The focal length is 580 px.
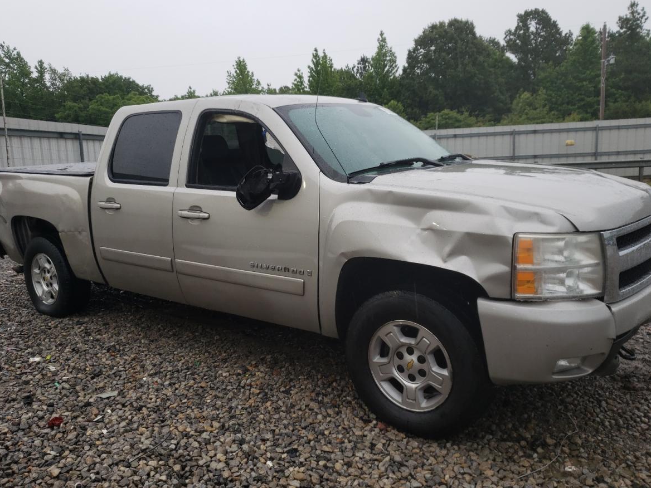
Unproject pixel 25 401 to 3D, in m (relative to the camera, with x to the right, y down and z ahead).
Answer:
(-1.96, 1.03, 3.74)

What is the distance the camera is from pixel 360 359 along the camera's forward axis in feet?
10.7

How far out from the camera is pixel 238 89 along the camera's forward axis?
1442 inches

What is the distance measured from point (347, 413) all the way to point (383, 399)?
0.35m

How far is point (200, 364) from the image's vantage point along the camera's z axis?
4293 mm

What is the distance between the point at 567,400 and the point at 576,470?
76cm

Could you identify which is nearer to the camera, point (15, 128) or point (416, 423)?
point (416, 423)

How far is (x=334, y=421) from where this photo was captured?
11.2ft

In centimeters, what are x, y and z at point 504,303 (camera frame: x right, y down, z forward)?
(84, 28, 274)

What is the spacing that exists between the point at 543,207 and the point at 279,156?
1.77 m

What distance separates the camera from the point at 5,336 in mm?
5029

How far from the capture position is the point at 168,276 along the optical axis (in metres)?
4.31

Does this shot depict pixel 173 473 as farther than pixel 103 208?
No

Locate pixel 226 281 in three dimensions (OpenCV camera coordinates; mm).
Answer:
(-674, 252, 3925)

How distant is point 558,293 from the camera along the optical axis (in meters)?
2.68

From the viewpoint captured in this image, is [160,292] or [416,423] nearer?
[416,423]

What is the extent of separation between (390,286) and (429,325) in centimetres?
38

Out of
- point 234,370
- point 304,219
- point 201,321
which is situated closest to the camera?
point 304,219

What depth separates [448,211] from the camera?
2897 millimetres

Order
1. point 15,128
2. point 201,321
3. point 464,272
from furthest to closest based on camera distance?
point 15,128 > point 201,321 > point 464,272

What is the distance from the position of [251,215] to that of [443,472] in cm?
189

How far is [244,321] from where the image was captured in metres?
5.23

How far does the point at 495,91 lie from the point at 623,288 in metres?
66.8
